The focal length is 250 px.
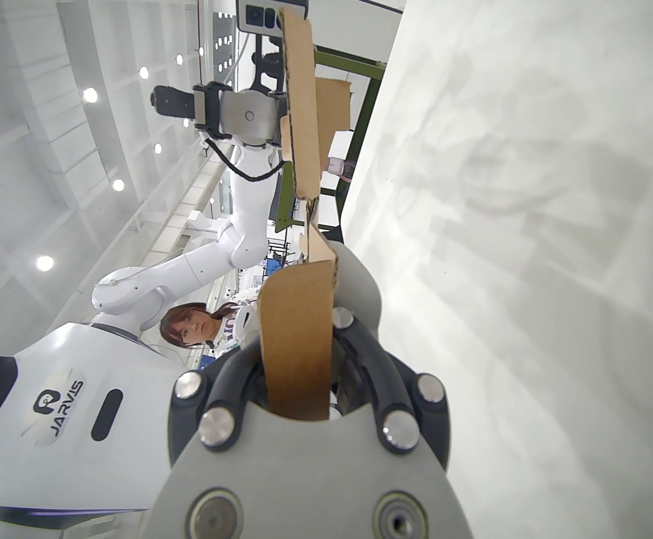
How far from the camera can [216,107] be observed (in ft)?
0.715

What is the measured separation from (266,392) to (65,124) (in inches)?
211.21

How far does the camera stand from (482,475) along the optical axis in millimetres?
170

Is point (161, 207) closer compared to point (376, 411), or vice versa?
point (376, 411)

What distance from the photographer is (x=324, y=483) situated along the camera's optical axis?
4.8cm

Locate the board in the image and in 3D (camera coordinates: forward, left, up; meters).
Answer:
(297, 332), at (0.077, 0.007, -0.024)

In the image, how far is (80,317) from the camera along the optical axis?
378.7 cm

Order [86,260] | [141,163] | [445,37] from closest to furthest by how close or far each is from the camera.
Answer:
[445,37], [86,260], [141,163]

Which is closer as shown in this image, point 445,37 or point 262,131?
point 262,131

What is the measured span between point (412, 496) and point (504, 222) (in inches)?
7.81

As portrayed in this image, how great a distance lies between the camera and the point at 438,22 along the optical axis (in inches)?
11.05

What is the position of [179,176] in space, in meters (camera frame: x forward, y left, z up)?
(5.623, 3.319, 1.864)

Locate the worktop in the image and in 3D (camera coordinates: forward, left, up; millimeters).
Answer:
(510, 204), at (177, -145, 38)

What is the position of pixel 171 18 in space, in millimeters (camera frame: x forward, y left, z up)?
(4325, 2896, 4611)

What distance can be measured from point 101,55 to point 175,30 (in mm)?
1923

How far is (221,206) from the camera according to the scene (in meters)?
6.085

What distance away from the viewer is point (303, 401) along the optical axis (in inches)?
3.27

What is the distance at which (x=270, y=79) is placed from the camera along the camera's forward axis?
0.286 metres

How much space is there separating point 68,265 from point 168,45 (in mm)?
4513
